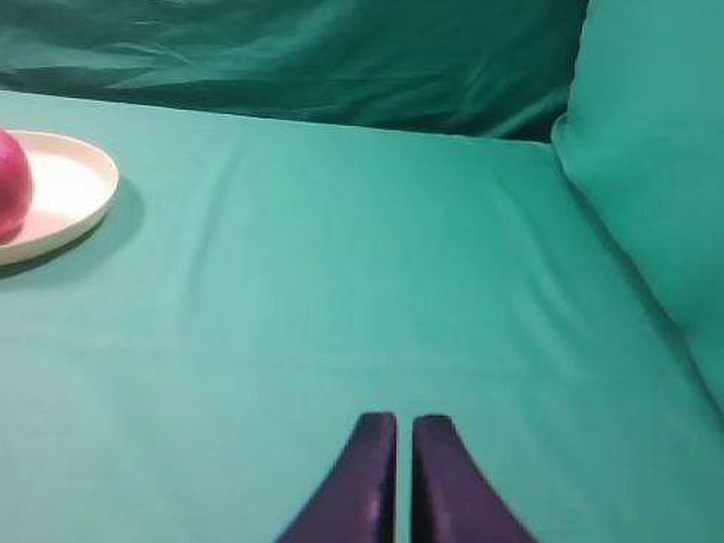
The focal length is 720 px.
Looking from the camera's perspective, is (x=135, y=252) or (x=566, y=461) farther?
(x=135, y=252)

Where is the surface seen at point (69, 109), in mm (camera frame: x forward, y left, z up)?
(702, 276, 154)

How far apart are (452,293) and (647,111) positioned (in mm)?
202

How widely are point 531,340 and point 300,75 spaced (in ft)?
1.283

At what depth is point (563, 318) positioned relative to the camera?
1.628ft

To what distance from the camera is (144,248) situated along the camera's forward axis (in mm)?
532

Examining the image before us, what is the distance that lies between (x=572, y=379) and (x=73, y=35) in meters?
0.560

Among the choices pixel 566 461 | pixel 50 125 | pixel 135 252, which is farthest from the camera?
pixel 50 125

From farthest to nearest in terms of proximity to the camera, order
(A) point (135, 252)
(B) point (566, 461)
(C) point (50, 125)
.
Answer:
(C) point (50, 125) → (A) point (135, 252) → (B) point (566, 461)

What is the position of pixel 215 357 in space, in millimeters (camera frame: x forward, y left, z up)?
(445, 89, -52)

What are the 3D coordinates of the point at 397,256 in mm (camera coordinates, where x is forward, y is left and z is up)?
(543, -27, 11)

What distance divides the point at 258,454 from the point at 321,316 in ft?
0.387

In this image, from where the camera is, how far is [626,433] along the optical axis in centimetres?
41.4

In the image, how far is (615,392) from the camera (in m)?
0.441

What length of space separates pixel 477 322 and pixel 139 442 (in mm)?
225

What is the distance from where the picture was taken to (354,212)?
59.0cm

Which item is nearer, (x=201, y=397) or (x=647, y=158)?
(x=201, y=397)

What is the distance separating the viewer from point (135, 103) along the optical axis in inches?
29.48

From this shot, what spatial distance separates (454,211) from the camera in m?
0.602

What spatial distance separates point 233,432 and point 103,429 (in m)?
0.068

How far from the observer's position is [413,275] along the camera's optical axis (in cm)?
52.5

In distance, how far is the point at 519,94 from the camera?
0.739 metres
